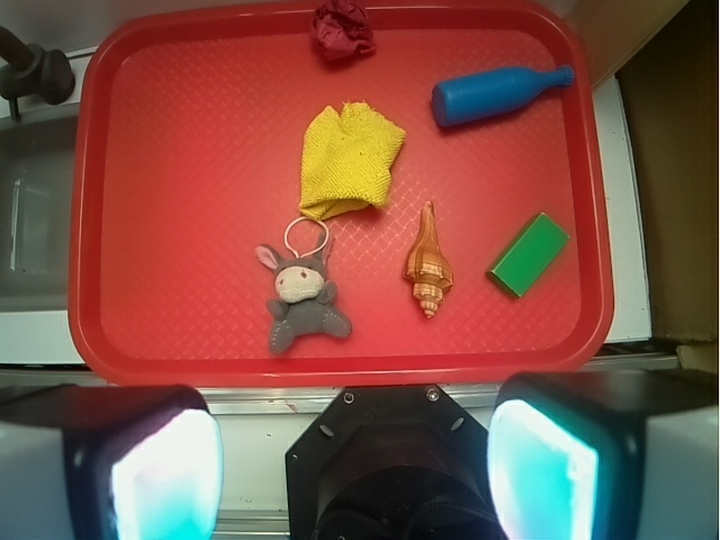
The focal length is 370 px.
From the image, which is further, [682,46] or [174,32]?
[174,32]

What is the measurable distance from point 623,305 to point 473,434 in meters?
0.16

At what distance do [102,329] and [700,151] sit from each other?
45.8 cm

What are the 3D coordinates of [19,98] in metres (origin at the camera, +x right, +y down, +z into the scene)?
(-0.295, -0.162, 0.305)

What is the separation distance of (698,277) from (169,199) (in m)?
0.40

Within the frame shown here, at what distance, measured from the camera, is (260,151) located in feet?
0.96

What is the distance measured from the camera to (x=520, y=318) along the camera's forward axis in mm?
276

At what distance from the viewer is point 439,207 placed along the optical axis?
0.931 feet

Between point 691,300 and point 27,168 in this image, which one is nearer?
point 691,300

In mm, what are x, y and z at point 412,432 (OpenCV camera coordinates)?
(47, 105, 246)

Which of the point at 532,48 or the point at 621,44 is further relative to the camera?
the point at 532,48

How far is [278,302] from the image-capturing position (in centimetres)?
26.3

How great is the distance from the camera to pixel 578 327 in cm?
27.2

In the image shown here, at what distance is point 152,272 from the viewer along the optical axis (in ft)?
0.94

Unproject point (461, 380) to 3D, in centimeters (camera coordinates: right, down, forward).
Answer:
(8.6, 7.5, 26.3)

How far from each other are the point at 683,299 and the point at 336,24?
1.081 ft

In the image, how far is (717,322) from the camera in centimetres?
22.7

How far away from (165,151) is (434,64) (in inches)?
9.03

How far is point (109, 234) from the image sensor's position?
11.41 inches

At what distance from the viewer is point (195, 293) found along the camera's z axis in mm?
283

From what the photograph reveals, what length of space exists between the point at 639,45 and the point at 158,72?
1.189ft
